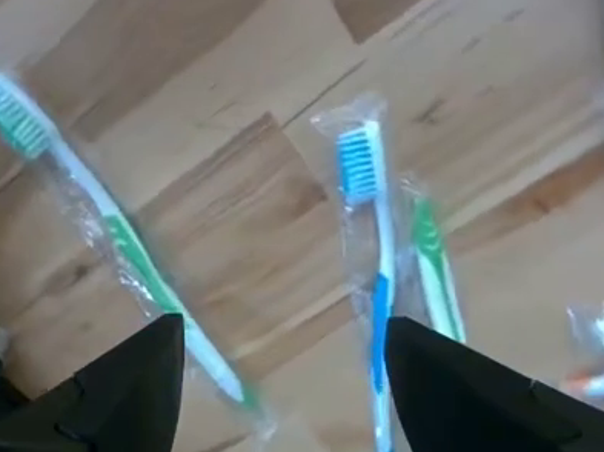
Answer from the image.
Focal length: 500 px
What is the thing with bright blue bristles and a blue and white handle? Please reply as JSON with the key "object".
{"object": "toothbrush"}
Report fingertip-to-green toothbrush located at x=137, y=257 range. No need to be exact. Say it as you would aloud.
Five inches.
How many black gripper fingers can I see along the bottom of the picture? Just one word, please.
Two
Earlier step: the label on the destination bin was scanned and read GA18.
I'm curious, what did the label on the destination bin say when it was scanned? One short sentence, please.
The destination bin's label read GA18.
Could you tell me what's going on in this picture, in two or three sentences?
Toothbrushes in clear plastic wrappers are lying on a wood-patterned surface, with green and blue accents on their white handles. Black gripper parts reach in from the bottom of the view, and a bit of something orange and white shows at the right edge.
